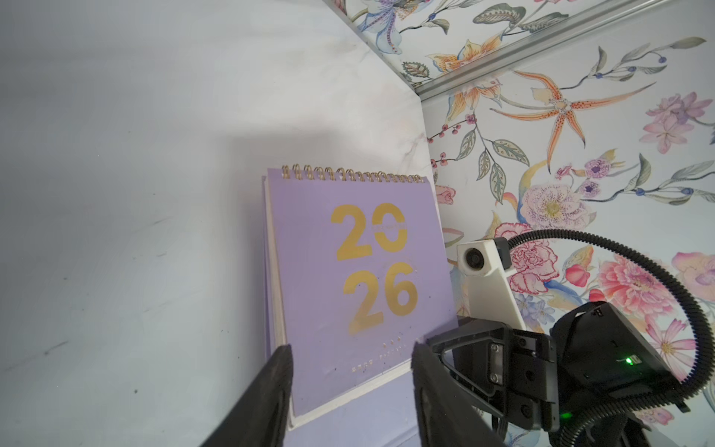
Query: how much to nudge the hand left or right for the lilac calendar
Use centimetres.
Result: Right 0.5 centimeters
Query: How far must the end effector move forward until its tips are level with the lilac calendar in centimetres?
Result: ~7.0 centimeters
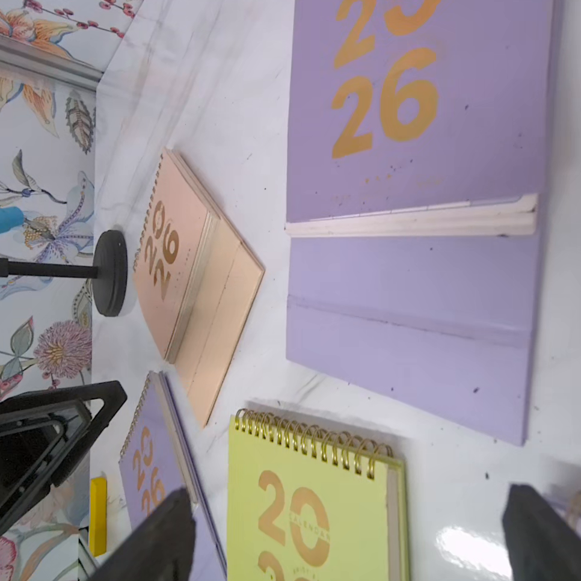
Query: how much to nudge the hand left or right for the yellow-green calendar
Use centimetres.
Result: Left 1.7 centimeters
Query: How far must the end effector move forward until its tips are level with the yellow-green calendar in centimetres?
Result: ~8.3 centimeters
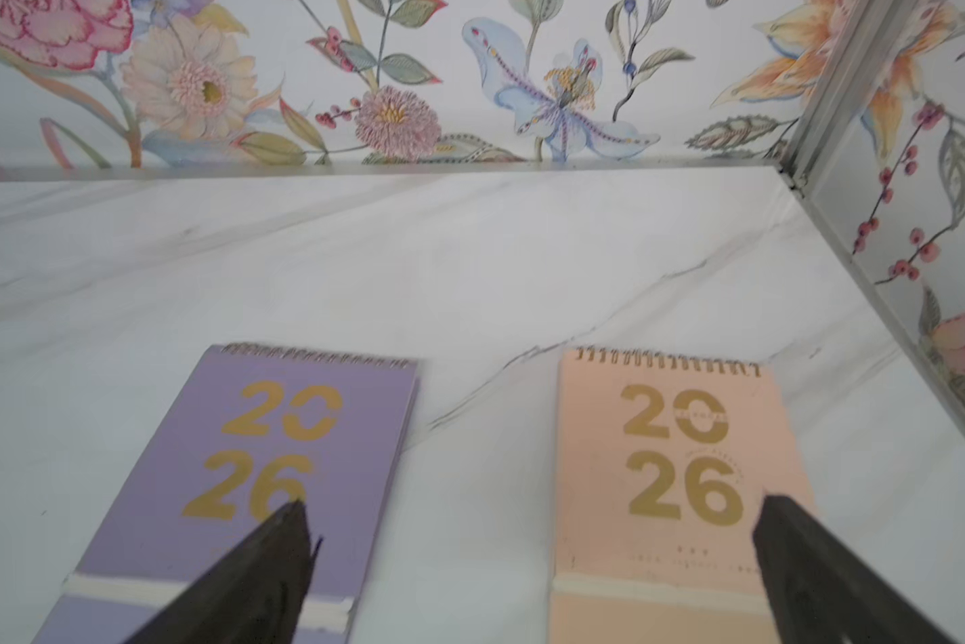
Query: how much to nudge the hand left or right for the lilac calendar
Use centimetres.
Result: Left 16.6 centimeters
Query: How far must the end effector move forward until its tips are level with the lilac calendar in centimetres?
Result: ~16.3 centimeters
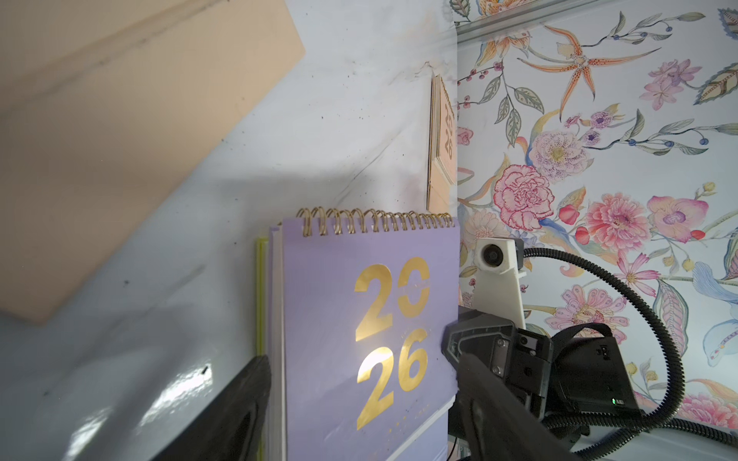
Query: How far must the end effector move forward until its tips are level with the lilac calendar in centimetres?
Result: ~4.7 centimeters
